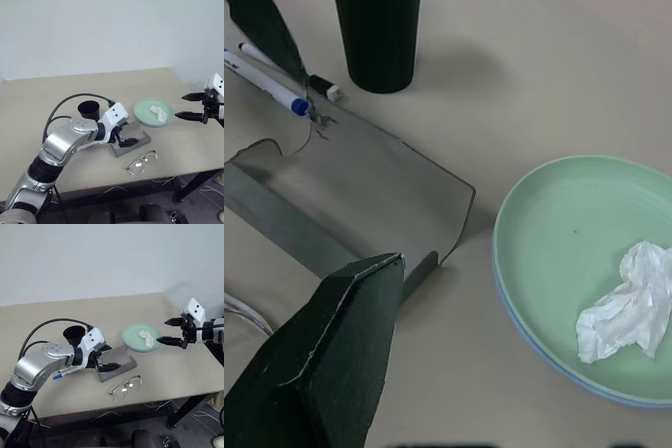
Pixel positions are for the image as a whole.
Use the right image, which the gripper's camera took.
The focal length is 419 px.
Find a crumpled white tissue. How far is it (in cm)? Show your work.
Location: (631, 299)
Edge pixels: (608, 293), (668, 325)
Size in the image = √((668 − 608)² + (325 − 293)²) = 68 px
Real size ≈ 4.4 cm
Distance from the camera = focal length × real size ÷ size in the image = 419 × 4.4 ÷ 68 = 27.1 cm
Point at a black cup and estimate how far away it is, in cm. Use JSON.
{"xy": [378, 20], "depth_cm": 31.3}
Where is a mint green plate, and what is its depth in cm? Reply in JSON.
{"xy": [583, 242], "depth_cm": 31.4}
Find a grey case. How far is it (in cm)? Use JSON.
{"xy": [340, 205], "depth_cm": 29.8}
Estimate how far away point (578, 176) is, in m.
0.344
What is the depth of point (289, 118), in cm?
33.8
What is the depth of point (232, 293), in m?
0.254
